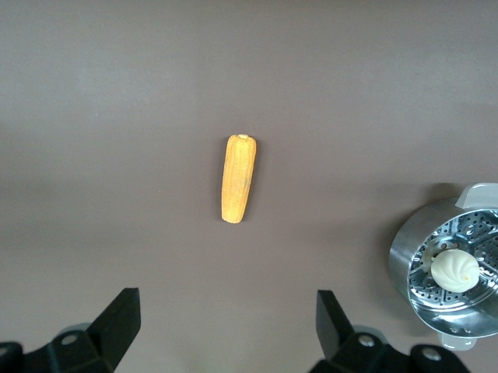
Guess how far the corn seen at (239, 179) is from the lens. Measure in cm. 50.5 cm
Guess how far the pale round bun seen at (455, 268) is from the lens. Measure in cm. 54.0 cm
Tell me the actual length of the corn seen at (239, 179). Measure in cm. 15.8 cm
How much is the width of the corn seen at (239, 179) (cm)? 4.9 cm
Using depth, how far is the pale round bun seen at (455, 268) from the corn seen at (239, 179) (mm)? 424 mm
